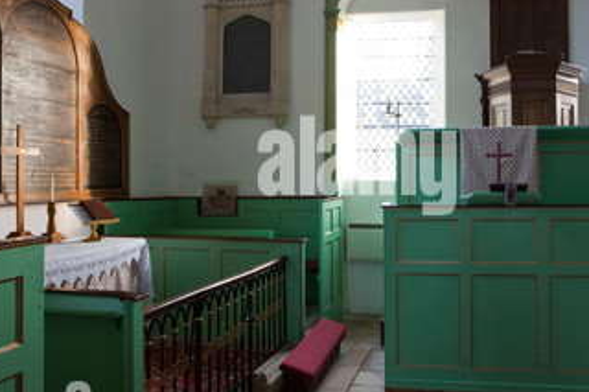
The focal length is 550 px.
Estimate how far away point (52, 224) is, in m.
4.137
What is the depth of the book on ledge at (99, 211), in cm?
451.6
